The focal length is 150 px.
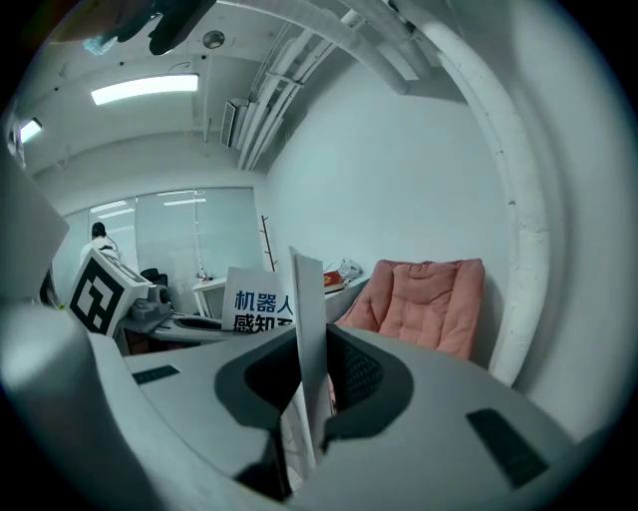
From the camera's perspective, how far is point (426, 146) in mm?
681

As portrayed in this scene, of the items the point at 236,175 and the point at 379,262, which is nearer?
the point at 379,262

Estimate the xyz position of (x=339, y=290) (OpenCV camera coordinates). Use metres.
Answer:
(0.105, 0.231, 0.887)

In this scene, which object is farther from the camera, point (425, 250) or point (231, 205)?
point (231, 205)

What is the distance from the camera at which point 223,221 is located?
233.6 cm

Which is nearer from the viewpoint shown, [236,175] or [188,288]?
[188,288]

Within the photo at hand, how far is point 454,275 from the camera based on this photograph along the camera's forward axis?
55.5 cm

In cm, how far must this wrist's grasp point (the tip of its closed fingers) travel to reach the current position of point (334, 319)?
82.6

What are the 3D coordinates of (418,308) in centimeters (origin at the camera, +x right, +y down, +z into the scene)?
(47.6, 27.9, 64.9)

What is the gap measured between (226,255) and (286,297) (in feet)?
8.873

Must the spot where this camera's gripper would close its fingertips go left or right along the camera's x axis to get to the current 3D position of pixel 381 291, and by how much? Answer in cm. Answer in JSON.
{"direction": "right", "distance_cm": 34.3}

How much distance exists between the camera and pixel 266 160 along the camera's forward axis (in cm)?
267.0

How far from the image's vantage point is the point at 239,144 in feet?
6.651

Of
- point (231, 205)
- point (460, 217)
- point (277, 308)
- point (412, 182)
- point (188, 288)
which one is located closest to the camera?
point (277, 308)

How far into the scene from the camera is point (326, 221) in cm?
151.5

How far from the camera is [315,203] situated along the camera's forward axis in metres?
1.622

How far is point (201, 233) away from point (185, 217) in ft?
1.287

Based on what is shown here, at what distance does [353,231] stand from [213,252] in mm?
2287

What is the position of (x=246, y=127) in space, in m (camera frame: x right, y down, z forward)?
(-1.105, -1.839, 1.704)

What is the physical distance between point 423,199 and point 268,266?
2.615 meters

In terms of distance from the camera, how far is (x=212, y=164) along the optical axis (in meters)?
2.207

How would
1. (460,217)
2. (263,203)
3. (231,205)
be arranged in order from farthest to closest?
(263,203) → (231,205) → (460,217)

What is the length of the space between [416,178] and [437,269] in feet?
1.848

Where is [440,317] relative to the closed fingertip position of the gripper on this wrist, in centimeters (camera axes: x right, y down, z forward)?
(52.1, 23.1, 42.2)

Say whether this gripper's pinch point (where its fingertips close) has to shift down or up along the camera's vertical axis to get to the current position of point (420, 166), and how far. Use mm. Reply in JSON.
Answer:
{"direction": "up", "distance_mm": 575}

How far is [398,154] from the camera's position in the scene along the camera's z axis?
0.834 meters

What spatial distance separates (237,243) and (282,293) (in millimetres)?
2735
